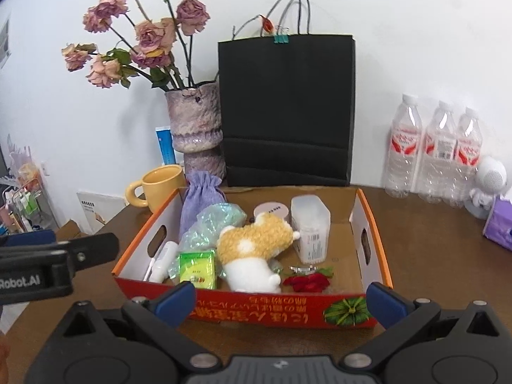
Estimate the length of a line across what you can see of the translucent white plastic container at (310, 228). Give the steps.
Real size ~ 4.5 cm
Opposite edges: (296, 231), (330, 227)
Size in the image = sqrt((330 - 296)**2 + (231 - 227)**2) = 34 px
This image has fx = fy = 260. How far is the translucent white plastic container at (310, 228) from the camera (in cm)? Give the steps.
Depth = focal length * real size / size in the image = 260 * 4.5 / 34 = 34.4 cm
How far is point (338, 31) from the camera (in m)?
0.422
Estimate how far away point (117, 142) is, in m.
0.769
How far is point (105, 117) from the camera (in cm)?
72.0
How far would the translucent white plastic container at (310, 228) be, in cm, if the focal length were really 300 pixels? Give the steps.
Depth = focal length * real size / size in the image = 300 * 4.5 / 34 = 39.7 cm
